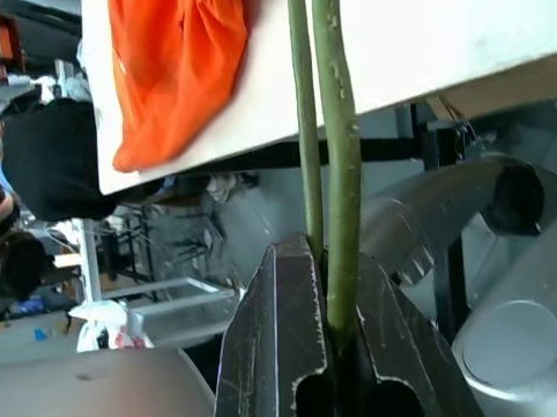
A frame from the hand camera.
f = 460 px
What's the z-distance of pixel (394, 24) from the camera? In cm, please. Close to 17.7 cm.
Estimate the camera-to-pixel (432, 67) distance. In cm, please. About 16.2 cm from the camera.
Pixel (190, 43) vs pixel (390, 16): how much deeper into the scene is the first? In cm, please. Around 8.6 cm deeper.
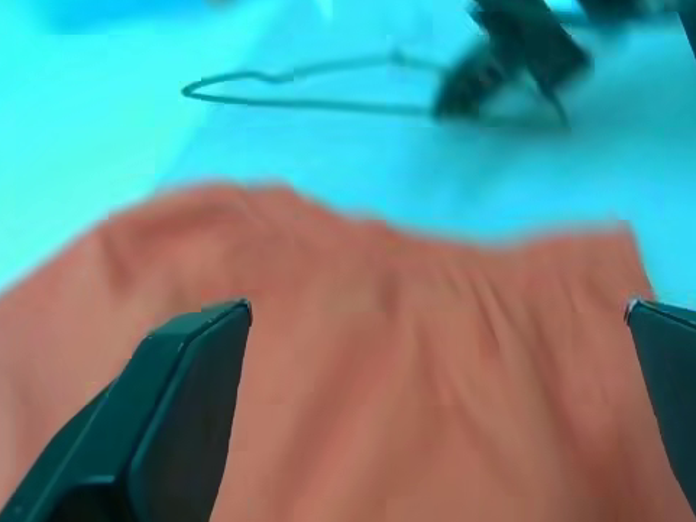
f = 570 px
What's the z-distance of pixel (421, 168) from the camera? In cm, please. Close to 37.5 cm.
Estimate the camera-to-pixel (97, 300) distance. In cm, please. About 31.7 cm from the camera.
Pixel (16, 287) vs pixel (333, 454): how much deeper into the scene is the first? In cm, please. Around 9.0 cm deeper.
